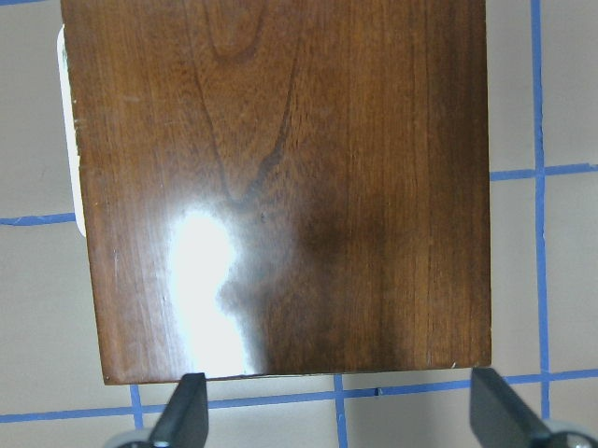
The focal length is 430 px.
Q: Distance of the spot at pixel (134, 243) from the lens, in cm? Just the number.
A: 23.5
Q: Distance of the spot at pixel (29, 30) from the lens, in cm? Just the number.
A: 47.6
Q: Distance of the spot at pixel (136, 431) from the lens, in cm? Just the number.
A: 51.3
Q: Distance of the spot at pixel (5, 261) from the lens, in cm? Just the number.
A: 50.3
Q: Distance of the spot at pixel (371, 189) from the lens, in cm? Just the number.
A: 23.0
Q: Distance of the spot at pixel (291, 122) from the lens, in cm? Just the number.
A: 22.7
